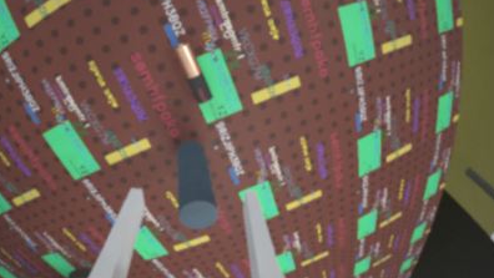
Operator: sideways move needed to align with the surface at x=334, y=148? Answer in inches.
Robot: Right by 5.9 inches.
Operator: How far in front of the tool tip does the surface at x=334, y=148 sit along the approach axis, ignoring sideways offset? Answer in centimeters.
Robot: Approx. 11.0 centimeters.
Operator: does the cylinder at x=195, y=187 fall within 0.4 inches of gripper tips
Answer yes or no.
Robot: No.
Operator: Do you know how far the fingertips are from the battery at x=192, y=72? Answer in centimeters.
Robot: Approx. 9.7 centimeters.
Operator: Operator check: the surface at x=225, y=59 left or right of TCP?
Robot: Right.
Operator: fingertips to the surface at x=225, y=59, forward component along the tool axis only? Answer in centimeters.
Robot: Approx. 9.2 centimeters.
